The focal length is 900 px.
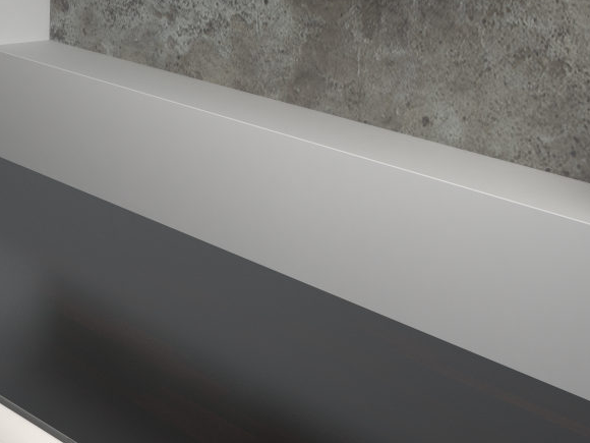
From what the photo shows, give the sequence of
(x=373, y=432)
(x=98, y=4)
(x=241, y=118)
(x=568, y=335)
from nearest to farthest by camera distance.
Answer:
(x=373, y=432)
(x=568, y=335)
(x=241, y=118)
(x=98, y=4)

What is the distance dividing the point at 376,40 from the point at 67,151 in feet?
3.74

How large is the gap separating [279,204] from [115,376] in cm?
70

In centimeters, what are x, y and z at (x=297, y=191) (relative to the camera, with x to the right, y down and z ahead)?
(1, -8, 238)

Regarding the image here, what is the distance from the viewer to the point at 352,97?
2.54 metres

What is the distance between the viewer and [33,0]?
3222 mm

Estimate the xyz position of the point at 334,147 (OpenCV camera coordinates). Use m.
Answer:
(0.10, -0.19, 2.28)

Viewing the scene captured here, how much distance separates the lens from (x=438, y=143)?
240 cm

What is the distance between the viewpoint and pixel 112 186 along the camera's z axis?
9.36ft

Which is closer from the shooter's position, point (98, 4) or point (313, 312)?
point (313, 312)

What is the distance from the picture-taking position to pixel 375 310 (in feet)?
7.59

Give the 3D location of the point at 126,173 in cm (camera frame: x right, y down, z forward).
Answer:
(-53, -15, 280)

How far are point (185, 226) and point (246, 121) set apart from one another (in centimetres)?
41

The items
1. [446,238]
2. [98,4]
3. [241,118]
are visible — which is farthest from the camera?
[98,4]

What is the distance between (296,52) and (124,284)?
84 cm

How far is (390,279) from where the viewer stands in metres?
2.26

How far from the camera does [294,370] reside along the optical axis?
2.02 metres

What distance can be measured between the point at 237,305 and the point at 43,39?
1579mm

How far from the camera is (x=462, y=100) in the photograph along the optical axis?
2325mm

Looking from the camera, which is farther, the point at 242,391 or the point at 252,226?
the point at 252,226

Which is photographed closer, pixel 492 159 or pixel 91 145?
pixel 492 159

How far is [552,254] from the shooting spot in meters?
1.97

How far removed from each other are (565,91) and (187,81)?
1226 mm
